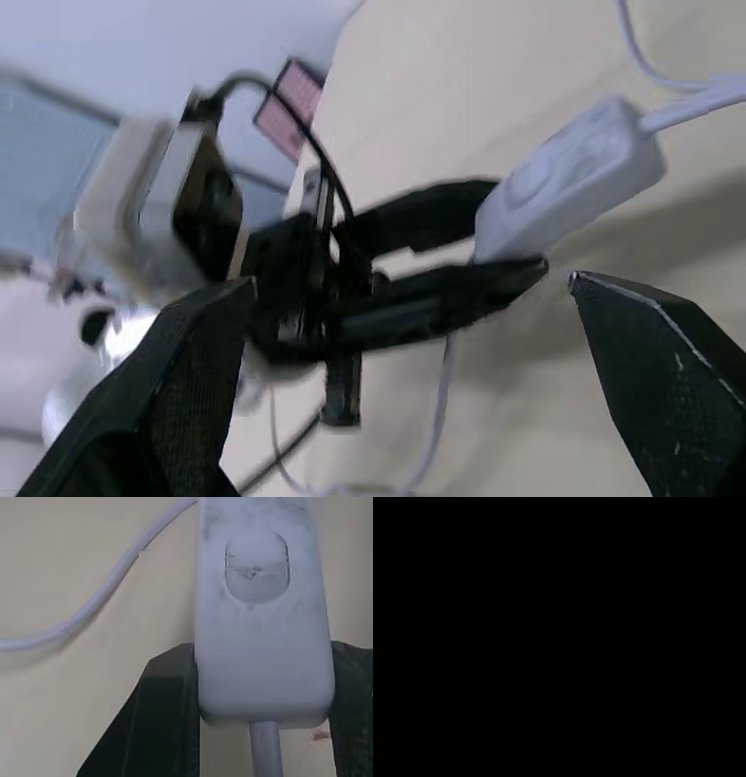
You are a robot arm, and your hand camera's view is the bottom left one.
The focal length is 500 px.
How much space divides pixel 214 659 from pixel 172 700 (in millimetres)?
15

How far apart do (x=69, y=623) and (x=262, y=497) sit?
4.19 inches

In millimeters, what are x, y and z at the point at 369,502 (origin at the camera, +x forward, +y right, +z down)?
(201, 76, -56)

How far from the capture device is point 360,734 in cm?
7.4

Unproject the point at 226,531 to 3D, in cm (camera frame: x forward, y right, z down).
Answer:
(9.7, 0.8, -2.1)

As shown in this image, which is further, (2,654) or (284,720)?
(2,654)

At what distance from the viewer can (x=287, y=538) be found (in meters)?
0.09

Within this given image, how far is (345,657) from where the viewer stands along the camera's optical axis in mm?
83

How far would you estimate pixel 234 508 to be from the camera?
10.0 cm

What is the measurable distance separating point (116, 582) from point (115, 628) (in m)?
0.02

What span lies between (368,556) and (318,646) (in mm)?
116

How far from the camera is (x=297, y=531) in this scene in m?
0.09

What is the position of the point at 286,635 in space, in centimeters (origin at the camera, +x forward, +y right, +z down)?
(8.6, 1.7, 0.0)

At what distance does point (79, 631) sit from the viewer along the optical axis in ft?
0.60

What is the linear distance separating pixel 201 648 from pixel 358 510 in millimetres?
141

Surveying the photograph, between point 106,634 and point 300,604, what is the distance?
0.11m

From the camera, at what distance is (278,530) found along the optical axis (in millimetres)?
95

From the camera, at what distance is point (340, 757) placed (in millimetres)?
85

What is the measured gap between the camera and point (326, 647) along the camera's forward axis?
3.34 inches
